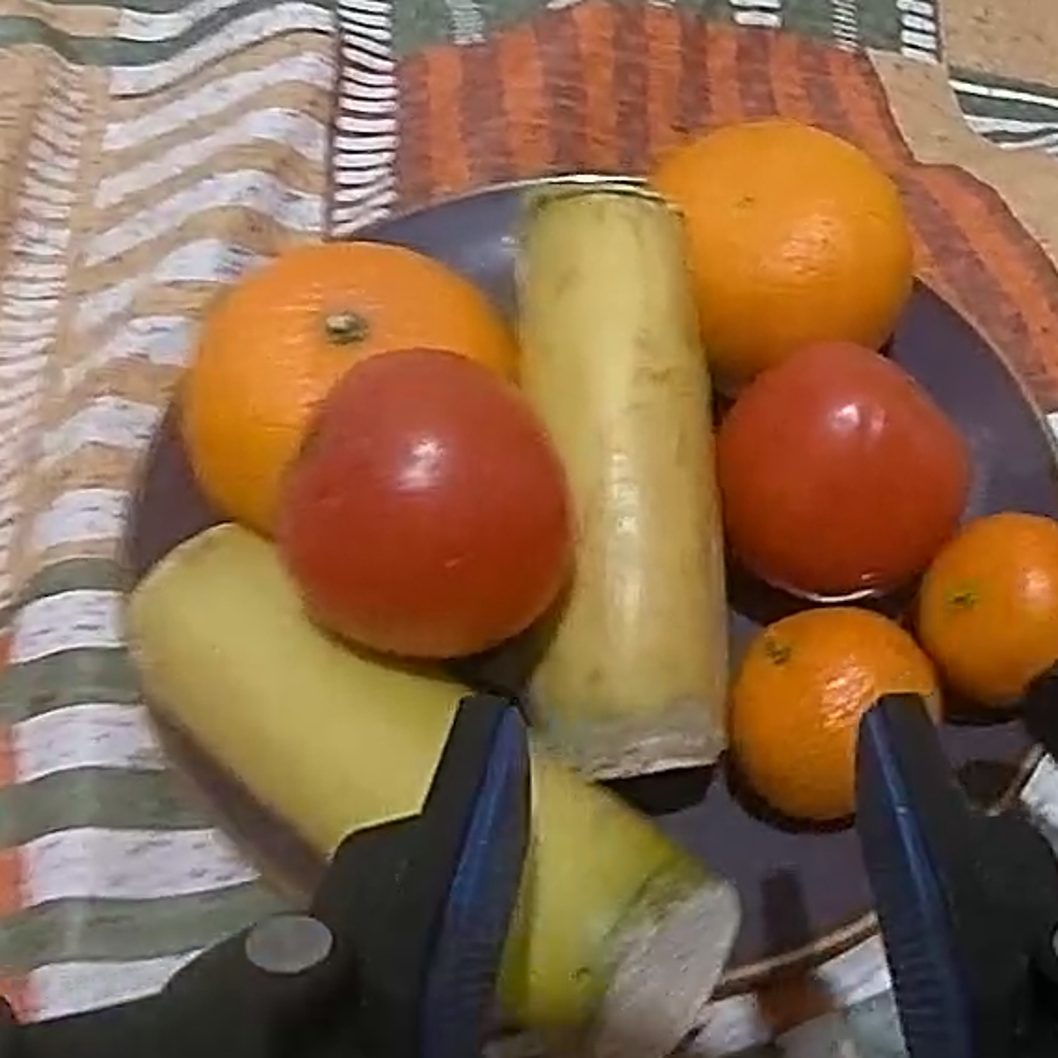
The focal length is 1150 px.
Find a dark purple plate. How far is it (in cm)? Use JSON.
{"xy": [804, 887], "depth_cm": 18.0}
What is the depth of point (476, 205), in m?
0.263
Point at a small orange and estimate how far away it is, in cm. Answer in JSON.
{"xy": [804, 696], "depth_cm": 18.0}
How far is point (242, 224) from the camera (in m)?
0.264
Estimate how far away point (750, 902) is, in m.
0.178
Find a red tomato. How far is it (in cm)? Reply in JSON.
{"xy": [421, 527], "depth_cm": 15.1}
